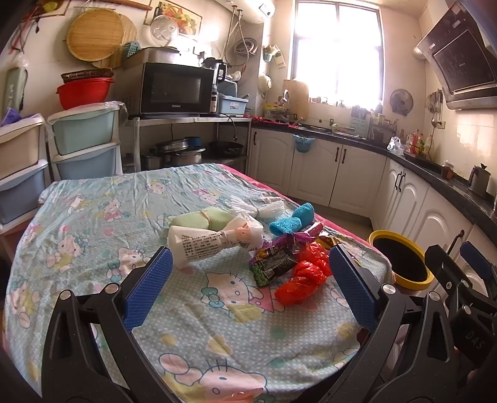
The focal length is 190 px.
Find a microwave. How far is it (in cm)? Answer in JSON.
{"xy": [151, 88], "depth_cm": 70.5}
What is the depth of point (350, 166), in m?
1.46
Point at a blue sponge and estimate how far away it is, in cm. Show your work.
Position in the image: (304, 211)
Edge pixels: (298, 206), (311, 223)
Span in pixels = √((311 - 298)² + (223 - 206)²) = 21 px
Real span ≈ 5.0 cm
Depth = focal length × real span / span in pixels = 190 × 5.0 / 21 = 45.2 cm
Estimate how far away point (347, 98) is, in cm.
175.1
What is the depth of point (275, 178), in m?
1.80
